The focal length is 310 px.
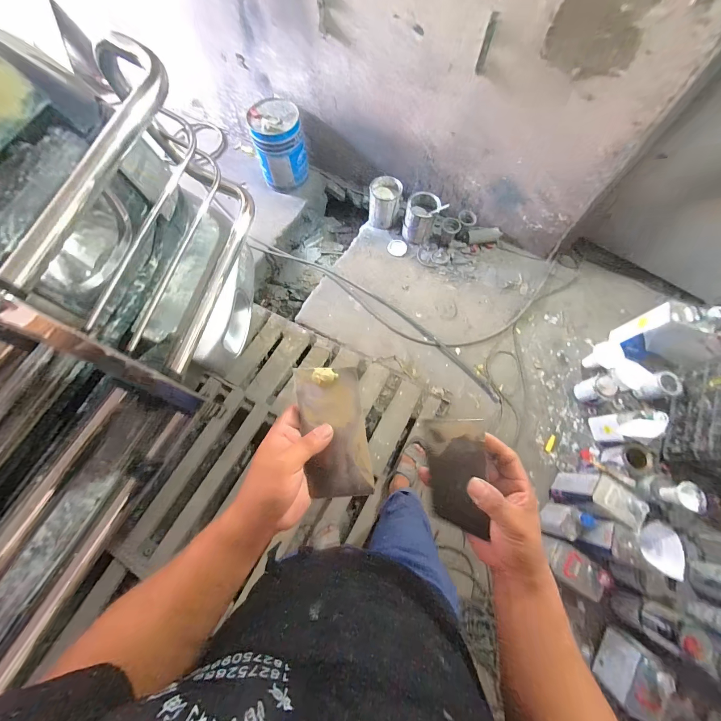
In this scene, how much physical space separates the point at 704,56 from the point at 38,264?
1.592 m

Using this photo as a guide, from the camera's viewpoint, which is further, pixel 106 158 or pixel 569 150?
pixel 569 150

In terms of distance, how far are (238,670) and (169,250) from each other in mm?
780

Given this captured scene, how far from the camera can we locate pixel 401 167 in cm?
159.4

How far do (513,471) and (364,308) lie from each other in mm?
1270

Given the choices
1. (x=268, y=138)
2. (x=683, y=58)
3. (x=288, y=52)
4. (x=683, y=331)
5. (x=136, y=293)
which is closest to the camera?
(x=136, y=293)

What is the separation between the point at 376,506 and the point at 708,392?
140.3 centimetres

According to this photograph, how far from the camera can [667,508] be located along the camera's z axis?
4.333 ft

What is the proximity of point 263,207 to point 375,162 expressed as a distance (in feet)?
2.236

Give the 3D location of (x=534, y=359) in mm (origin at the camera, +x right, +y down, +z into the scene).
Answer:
(824, -3, 1443)

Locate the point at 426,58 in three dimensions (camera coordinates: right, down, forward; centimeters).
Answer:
(25.9, -118.0, 119.5)

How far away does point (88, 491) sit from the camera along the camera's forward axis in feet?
2.073

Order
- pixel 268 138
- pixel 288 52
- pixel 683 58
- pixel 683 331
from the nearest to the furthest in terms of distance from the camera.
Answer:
pixel 683 58 → pixel 683 331 → pixel 288 52 → pixel 268 138

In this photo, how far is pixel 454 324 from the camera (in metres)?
1.502

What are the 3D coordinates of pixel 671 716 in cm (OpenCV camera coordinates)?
(98.1, 112.2, 96.3)

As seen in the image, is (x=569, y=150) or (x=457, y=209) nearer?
(x=569, y=150)

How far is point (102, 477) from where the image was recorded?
2.100ft

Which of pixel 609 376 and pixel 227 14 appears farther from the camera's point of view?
pixel 227 14

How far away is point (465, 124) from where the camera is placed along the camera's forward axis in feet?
4.334

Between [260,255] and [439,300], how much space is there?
3.076ft

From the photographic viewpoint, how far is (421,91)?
4.221 ft

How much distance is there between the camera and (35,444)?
56.6 cm

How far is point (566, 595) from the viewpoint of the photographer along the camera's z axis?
1144 mm
